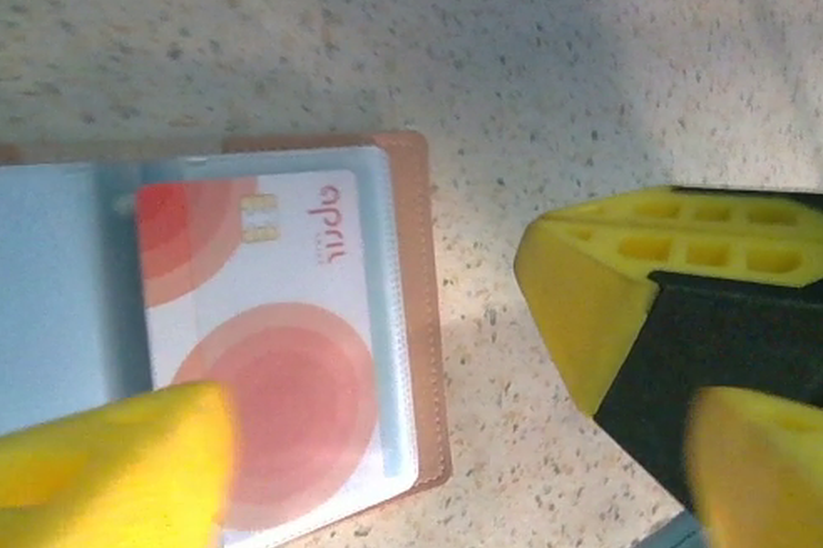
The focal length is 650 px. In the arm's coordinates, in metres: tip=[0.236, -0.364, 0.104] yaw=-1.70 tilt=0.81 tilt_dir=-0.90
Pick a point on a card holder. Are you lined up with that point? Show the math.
Card holder: at (17, 286)
Going straight down, the gripper lands at: (270, 342)
Error right in the image ≈ -0.052 m
Error up in the image ≈ 0.015 m
Image right, in the arm's axes = (cos(yaw), sin(yaw)) = (cos(-1.70), sin(-1.70)) = (-0.129, -0.992)
Image up, in the arm's axes = (-sin(yaw), cos(yaw)) = (0.992, -0.129)
Move = error right · image right + error up · image up = -0.052 · (-0.129, -0.992) + 0.015 · (0.992, -0.129) = (0.022, 0.050) m
Goal = tip + move = (0.236, -0.364) + (0.022, 0.050) = (0.258, -0.314) m
Distance to move = √(0.022² + 0.050²) = 0.055 m
Lined up (within 0.02 m)? 0.055 ≥ 0.02, so no
